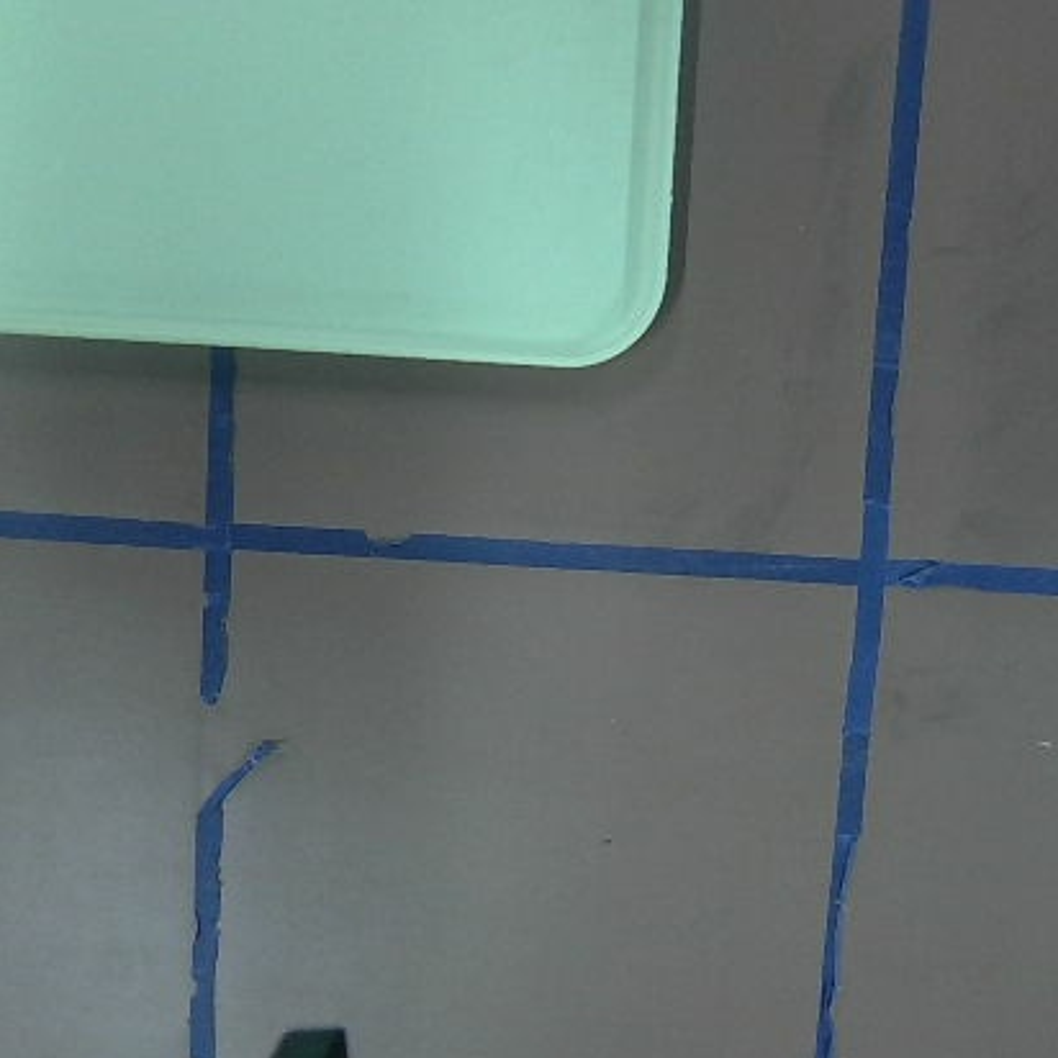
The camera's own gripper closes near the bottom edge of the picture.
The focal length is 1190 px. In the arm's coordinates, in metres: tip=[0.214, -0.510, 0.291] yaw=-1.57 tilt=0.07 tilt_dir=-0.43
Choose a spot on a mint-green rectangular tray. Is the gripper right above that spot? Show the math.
Mint-green rectangular tray: pixel (224, 157)
Going straight down, the gripper lands at: (633, 743)
Gap right in the image ≈ -0.141 m
Gap up in the image ≈ 0.213 m
Image right, in the arm's axes = (cos(yaw), sin(yaw)) = (cos(-1.57), sin(-1.57)) = (0.001, -1.000)
Image up, in the arm's axes = (-sin(yaw), cos(yaw)) = (1.000, 0.001)
Move = gap right * image right + gap up * image up = -0.141 * (0.001, -1.000) + 0.213 * (1.000, 0.001) = (0.213, 0.141) m
Target = tip + move = (0.214, -0.510) + (0.213, 0.141) = (0.427, -0.369) m
Distance to move = sqrt(0.213^2 + 0.141^2) = 0.255 m
Lined up (within 0.02 m)? 0.255 >= 0.02, so no
